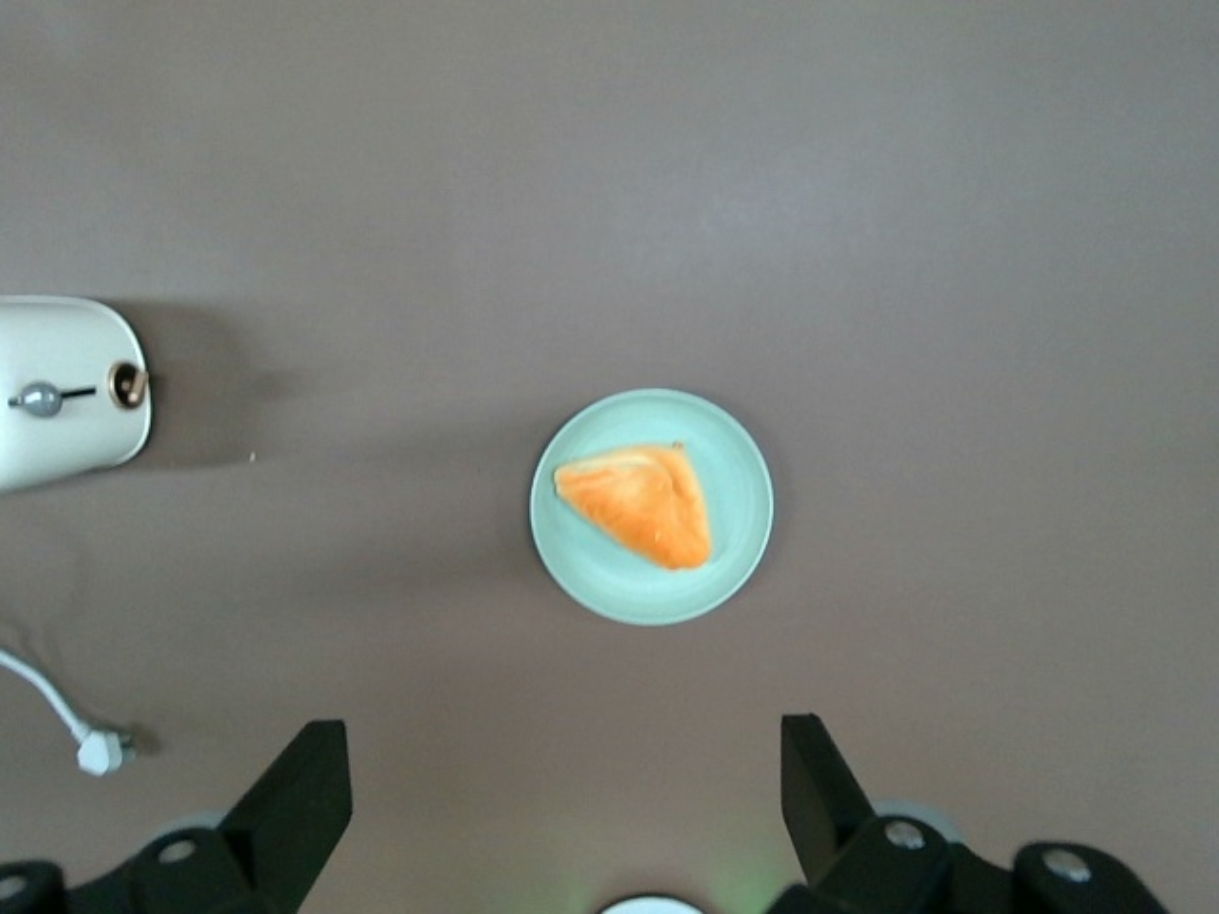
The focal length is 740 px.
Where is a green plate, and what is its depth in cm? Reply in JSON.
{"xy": [606, 579], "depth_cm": 63.2}
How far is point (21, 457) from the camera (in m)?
0.48
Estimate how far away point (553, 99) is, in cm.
56.7
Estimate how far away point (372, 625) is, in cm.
65.4
